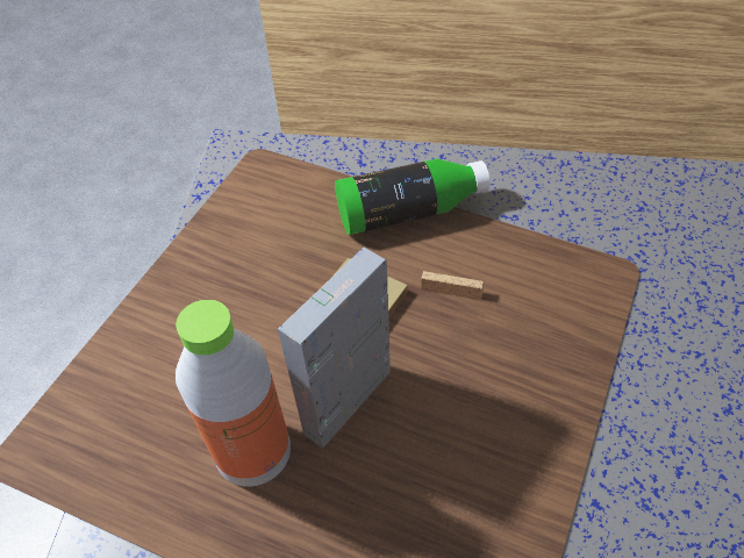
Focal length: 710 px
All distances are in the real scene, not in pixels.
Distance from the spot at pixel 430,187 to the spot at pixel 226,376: 30.1 cm
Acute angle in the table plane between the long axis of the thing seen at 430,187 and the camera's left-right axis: 16 degrees
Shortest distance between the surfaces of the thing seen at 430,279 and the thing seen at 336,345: 8.6 cm
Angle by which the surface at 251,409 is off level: 90 degrees
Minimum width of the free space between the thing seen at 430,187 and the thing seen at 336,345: 12.8 cm
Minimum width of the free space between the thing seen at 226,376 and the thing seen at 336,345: 1.1 cm
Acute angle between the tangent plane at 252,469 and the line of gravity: 0 degrees
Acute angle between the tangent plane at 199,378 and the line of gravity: 24 degrees
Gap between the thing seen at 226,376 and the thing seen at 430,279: 17.3 cm
